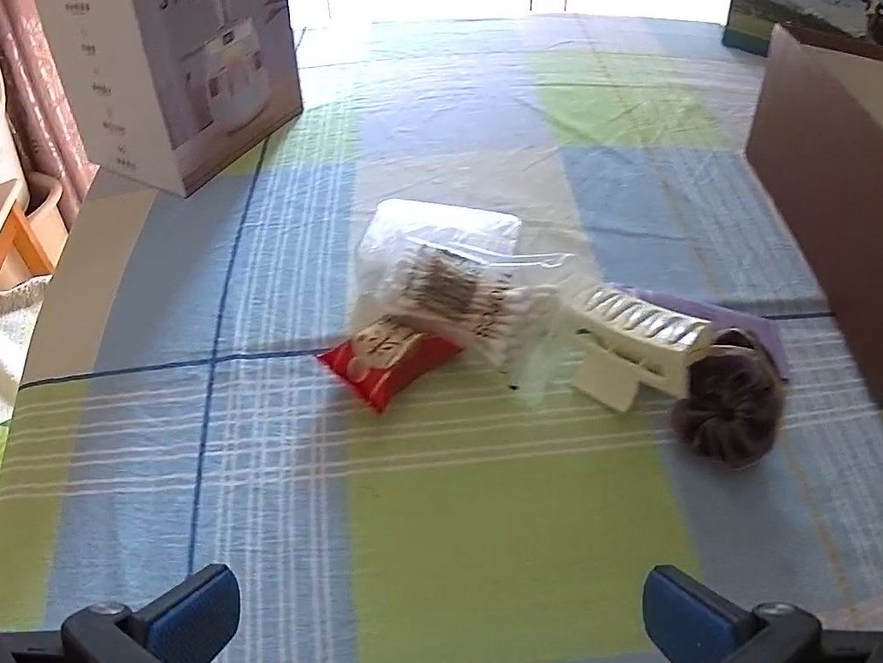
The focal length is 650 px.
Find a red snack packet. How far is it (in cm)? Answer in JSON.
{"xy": [379, 361], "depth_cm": 30.5}
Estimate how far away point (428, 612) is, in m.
0.26
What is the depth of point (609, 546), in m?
0.27
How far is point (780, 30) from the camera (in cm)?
34.2
